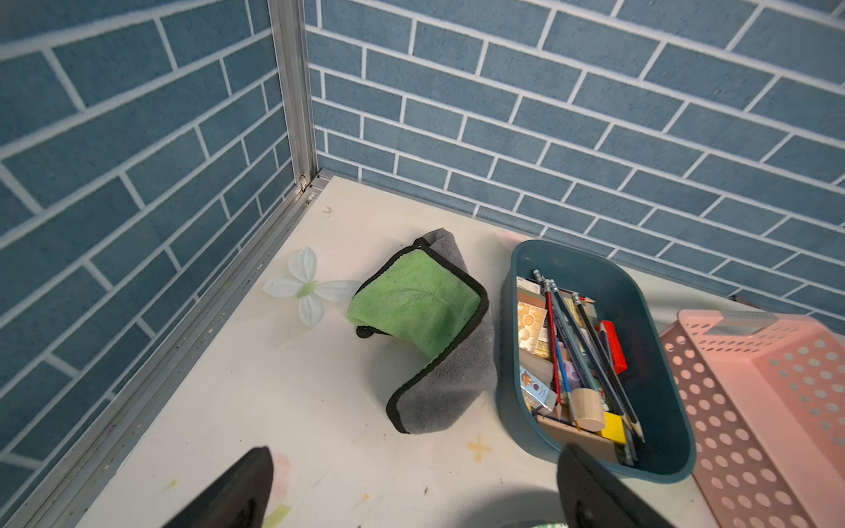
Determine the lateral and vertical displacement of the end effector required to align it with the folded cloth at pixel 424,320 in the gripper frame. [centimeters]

1.2 cm to the right, 8.9 cm down

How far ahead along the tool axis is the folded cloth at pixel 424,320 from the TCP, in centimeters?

19.9 cm

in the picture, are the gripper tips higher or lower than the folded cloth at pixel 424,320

lower

